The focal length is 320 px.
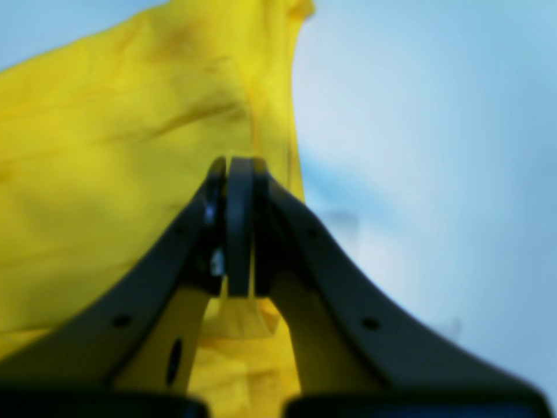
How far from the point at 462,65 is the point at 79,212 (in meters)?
0.214

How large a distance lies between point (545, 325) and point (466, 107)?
0.423 feet

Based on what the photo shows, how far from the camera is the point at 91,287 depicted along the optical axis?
0.526 ft

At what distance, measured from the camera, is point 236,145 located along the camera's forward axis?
16.6 centimetres

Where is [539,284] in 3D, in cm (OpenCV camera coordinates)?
(14.1, 4.1, 18.8)

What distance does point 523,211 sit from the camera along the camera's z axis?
0.183 meters

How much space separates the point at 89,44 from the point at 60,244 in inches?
4.22

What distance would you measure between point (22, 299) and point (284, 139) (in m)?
0.166

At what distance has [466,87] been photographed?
17.4 cm

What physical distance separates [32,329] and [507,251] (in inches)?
10.26

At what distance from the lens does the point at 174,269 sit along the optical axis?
0.069 metres

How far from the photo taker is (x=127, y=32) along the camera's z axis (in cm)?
15.9

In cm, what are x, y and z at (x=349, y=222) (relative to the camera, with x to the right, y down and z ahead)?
(3.8, 0.7, 17.8)

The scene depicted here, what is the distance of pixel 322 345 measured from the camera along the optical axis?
0.222 ft

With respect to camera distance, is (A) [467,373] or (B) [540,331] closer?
(A) [467,373]

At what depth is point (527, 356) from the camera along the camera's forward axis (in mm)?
192

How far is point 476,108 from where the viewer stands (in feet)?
0.575

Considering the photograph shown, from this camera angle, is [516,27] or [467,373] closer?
[467,373]

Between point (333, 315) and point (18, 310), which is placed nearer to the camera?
point (333, 315)

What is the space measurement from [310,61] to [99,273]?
0.519ft

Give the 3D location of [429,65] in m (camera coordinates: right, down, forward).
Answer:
(0.076, -0.074, 0.172)
